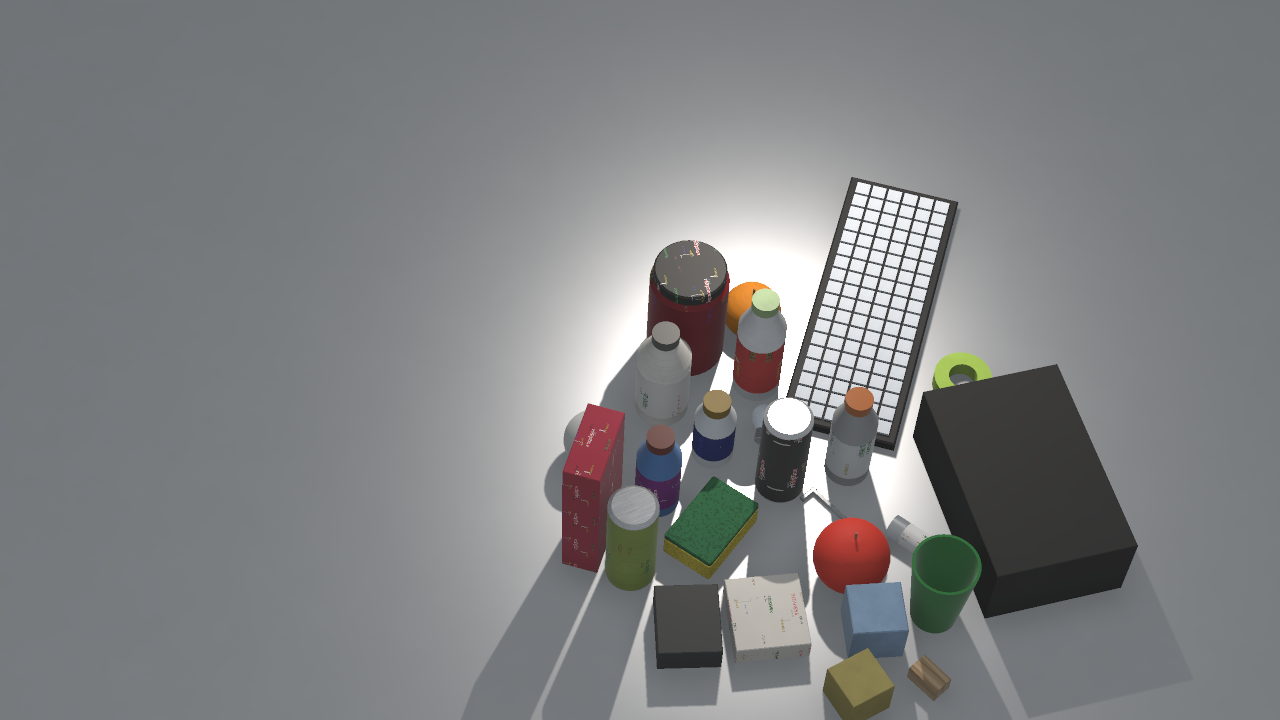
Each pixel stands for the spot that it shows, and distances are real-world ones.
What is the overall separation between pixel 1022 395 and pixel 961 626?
26.0 cm

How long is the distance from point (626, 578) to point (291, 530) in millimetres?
365

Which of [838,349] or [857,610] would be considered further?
[838,349]

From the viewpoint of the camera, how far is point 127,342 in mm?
2604

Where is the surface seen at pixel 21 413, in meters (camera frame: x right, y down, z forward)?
(-0.679, 0.059, 2.545)

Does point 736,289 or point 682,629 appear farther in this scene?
point 736,289

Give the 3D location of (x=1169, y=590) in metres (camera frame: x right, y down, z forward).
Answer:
(0.563, 0.245, 2.462)

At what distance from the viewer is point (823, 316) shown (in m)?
2.63

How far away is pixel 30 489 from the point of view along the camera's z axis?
249.0 centimetres

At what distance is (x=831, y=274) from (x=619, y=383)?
28.4 cm

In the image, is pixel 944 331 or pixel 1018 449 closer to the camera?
pixel 1018 449

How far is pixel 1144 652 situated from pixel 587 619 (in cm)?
58.2

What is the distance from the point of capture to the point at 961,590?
2.34 m

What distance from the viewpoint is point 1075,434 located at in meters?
2.46

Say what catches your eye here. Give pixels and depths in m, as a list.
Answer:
- box (1024, 489): 2.423 m

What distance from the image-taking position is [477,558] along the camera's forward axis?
245.9 cm

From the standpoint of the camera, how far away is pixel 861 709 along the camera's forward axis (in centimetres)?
233.3

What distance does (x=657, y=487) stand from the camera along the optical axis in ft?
8.02
